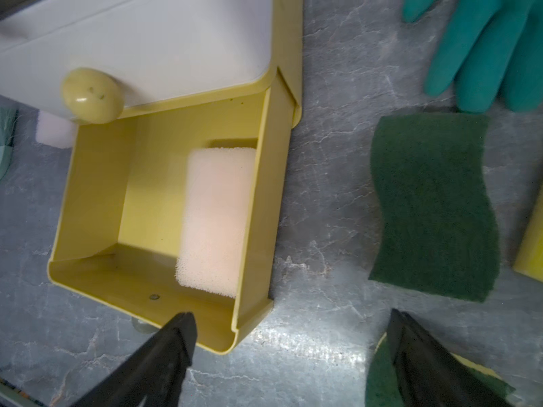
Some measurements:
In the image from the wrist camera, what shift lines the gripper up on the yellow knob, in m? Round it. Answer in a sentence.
Move the gripper 0.11 m to the left and 0.08 m up.
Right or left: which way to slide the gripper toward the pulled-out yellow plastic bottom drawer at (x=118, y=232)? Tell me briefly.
Left, no doubt.
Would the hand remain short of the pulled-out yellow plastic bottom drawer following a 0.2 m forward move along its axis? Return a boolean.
false
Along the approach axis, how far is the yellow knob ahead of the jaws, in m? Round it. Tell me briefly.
0.07 m from the fingertips.
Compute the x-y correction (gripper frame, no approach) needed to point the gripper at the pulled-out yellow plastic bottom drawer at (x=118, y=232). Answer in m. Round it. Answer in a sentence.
Aligning the claw with the pulled-out yellow plastic bottom drawer at (x=118, y=232) in the end effector's frame takes 0.19 m to the left and 0.06 m down.
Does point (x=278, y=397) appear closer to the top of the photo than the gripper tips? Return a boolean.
False.
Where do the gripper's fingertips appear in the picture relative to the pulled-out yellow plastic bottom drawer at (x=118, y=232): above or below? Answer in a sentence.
In the picture, the gripper's fingertips are below the pulled-out yellow plastic bottom drawer at (x=118, y=232).
